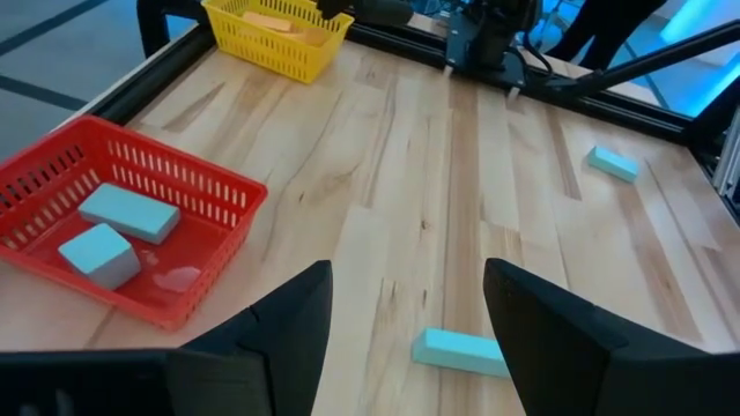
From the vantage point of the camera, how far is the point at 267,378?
6.0cm

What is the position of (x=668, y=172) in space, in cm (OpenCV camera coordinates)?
(42.9, -5.7, 54.0)

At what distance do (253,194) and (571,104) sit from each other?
53.0 cm

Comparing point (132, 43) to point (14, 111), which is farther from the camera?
point (132, 43)

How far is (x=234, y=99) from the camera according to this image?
0.417 meters

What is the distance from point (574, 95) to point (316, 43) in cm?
39.9

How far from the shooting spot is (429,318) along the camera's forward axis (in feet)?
0.982

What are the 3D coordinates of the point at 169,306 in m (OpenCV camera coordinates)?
(-0.140, 0.065, 0.255)

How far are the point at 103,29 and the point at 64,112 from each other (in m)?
0.659

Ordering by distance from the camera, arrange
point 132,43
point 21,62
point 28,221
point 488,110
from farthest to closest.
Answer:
point 132,43 → point 21,62 → point 488,110 → point 28,221

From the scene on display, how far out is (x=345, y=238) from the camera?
331mm

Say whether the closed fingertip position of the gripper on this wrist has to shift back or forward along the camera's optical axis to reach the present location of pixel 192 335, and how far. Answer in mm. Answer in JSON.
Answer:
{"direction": "forward", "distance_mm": 140}

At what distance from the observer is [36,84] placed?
1.466m

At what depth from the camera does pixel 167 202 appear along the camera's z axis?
30.4 cm

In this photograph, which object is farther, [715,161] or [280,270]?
[715,161]

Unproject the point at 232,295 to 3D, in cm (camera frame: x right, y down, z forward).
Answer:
(-10.3, 6.1, 27.3)

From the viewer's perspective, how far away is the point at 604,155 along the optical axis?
0.500 m

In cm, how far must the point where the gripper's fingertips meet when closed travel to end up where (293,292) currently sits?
3.9

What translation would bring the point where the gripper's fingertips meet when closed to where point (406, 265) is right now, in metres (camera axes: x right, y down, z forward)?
(0.018, 0.028, 0.218)

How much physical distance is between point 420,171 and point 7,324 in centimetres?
34.9

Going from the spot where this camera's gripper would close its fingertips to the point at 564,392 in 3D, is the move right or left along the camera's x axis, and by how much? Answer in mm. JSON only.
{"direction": "right", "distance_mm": 25}

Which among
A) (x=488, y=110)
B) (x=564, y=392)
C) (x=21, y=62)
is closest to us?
(x=564, y=392)

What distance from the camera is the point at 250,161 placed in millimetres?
363

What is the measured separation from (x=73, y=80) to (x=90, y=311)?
1.768m

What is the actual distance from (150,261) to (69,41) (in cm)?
203.5

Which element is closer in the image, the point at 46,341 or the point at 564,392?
the point at 564,392

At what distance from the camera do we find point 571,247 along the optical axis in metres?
0.389
